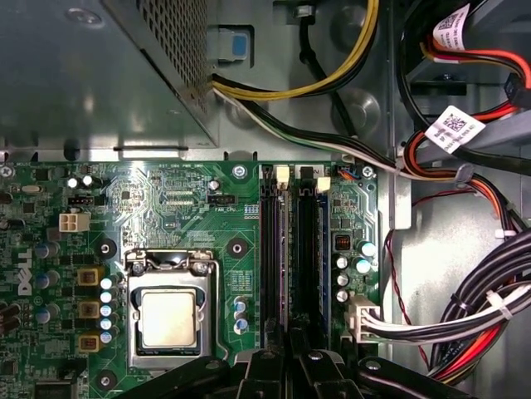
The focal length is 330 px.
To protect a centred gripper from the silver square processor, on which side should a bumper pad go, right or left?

Left

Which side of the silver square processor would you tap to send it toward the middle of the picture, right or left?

Left

